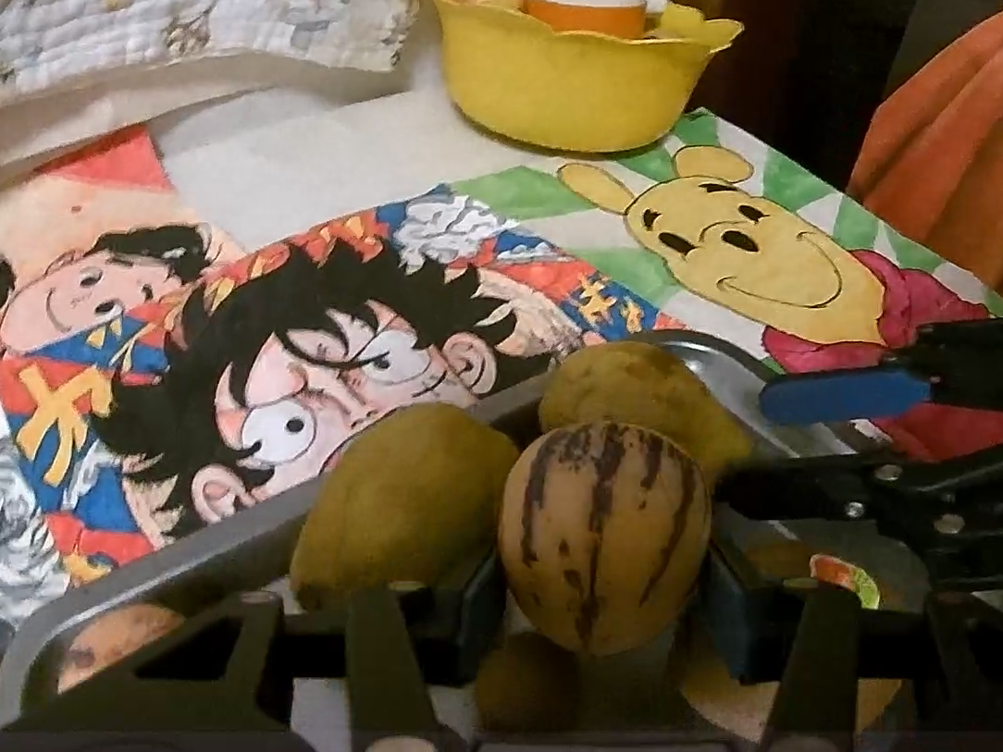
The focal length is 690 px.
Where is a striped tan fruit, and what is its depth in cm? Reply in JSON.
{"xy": [603, 522], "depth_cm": 12.7}
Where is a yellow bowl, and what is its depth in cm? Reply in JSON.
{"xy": [573, 92], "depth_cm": 38.4}
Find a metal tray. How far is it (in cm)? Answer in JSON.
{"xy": [249, 550], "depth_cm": 18.1}
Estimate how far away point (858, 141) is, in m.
0.68
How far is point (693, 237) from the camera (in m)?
0.40
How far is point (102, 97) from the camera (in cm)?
28.5
